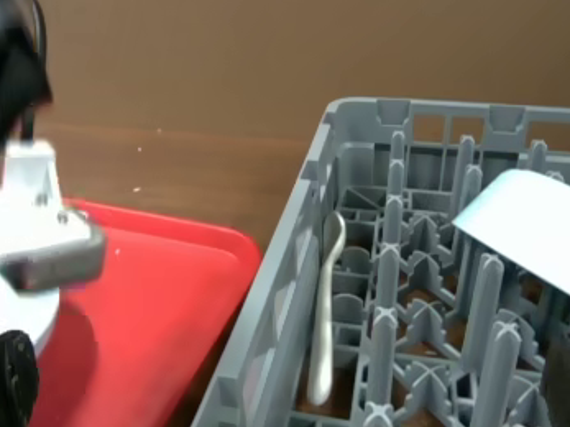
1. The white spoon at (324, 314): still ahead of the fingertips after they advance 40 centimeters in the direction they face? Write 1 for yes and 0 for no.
0
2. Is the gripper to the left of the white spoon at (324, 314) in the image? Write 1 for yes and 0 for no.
1
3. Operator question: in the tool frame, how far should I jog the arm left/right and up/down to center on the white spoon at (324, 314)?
right: 2.0 centimeters, down: 15.3 centimeters
